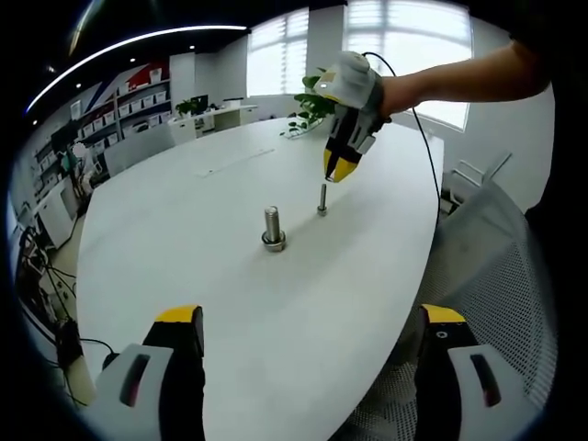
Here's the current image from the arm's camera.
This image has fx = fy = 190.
> 0.6 meters — is the small bolt at pixel (322, 197) closer than that to the camera?
a: No
b: Yes
b: Yes
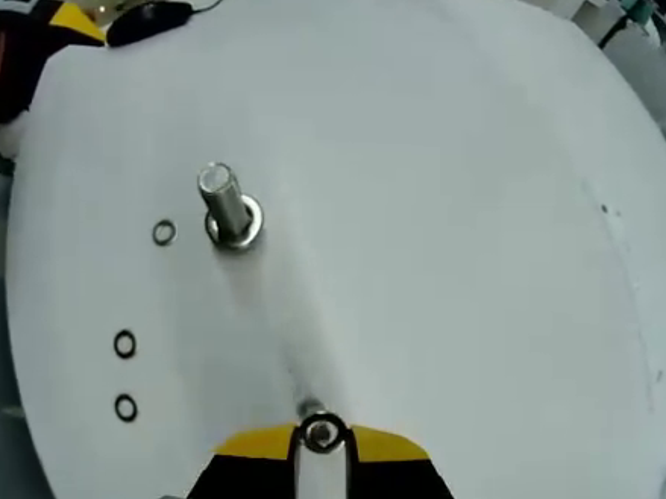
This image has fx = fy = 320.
> 0.2 meters — is the bolts at pixel (223, 203) closer than that to the camera?
a: Yes
b: No
a: Yes
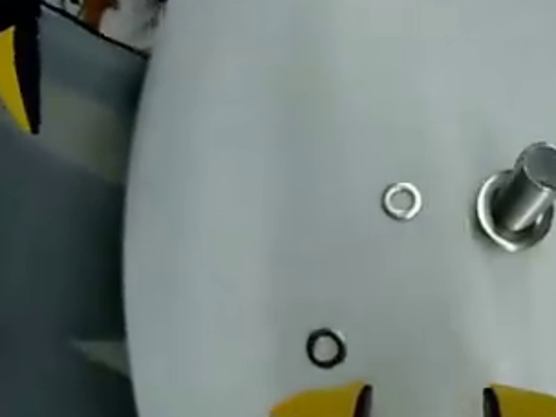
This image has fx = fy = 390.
> 0.4 meters — is the silver washer at pixel (403, 200) closer than that to the camera?
a: No
b: Yes
b: Yes
